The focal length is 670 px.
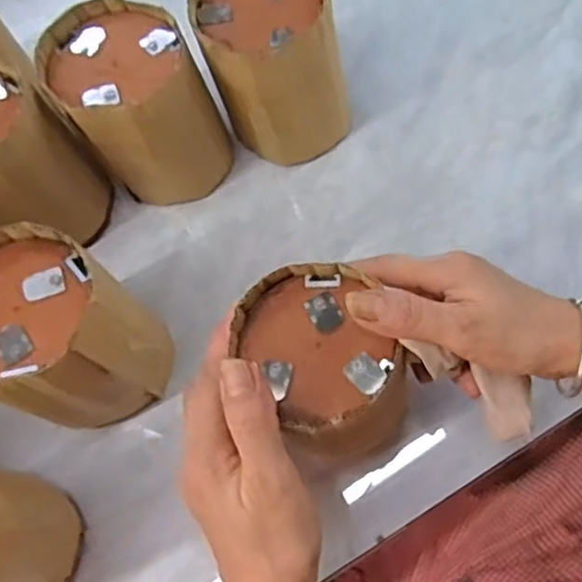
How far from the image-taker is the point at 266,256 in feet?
1.588

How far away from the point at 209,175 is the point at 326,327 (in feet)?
0.625

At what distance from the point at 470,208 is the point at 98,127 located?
24.0 cm

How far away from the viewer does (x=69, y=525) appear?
421mm

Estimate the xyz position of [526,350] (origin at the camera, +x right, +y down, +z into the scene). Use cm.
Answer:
(11.5, 2.9, 30.9)

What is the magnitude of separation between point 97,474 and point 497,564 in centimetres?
27.3

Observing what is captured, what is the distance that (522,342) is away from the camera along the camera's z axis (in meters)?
0.309

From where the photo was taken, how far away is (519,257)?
44.1cm

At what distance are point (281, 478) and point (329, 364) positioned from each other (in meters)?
0.059

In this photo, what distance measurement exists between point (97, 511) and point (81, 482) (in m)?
0.021

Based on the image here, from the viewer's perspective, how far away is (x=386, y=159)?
0.490m

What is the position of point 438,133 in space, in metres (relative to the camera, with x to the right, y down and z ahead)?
(0.113, -0.118, 0.492)

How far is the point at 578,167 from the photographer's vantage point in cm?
46.0

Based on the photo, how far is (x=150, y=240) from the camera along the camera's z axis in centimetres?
49.6

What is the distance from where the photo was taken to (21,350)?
371 mm

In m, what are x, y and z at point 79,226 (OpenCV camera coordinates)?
(-0.130, -0.043, 0.485)

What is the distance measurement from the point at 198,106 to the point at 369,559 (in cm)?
40.3

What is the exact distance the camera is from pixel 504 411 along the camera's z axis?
34.1cm

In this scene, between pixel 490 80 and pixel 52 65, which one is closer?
pixel 52 65
